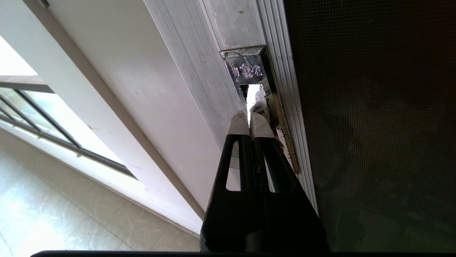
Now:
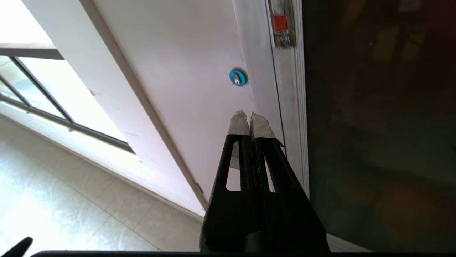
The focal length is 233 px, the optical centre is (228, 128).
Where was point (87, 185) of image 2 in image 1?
[98, 208]
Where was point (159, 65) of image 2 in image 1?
[150, 105]
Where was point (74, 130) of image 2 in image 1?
[82, 156]
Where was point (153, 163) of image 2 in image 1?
[159, 192]
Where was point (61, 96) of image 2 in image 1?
[65, 124]
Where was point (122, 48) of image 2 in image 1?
[110, 87]
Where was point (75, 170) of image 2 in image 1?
[87, 193]
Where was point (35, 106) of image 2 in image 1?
[44, 131]
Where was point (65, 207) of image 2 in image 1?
[78, 233]
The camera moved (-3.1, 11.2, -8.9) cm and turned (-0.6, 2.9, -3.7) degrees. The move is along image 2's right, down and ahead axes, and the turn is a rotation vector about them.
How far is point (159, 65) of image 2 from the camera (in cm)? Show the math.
Match in image 1: (150, 105)
Lens distortion: small
With the camera's turn undone = (150, 105) rotated by (0.6, -2.9, 3.7) degrees = (138, 97)
Disparity in y = 97 - 65 = 32 px
Pixels from centre = 97 - 128 = -31 px
Depth = (focal length × move down - pixels from centre × move ahead) / disparity = (233 × 11.2 - (-31) × (-8.9)) / 32 = (2609.6 - 275.9) / 32 = 2333.7 / 32 = 72.9 cm
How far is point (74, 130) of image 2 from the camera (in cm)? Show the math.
Match in image 1: (82, 156)
Lens distortion: small
With the camera's turn undone = (82, 156) rotated by (0.6, -2.9, 3.7) degrees = (64, 144)
Disparity in y = 144 - 130 = 14 px
Pixels from centre = 144 - 128 = 16 px
Depth = (focal length × move down - pixels from centre × move ahead) / disparity = (233 × 11.2 - 16 × (-8.9)) / 14 = (2609.6 - (-142.4)) / 14 = 2752 / 14 = 196.6 cm
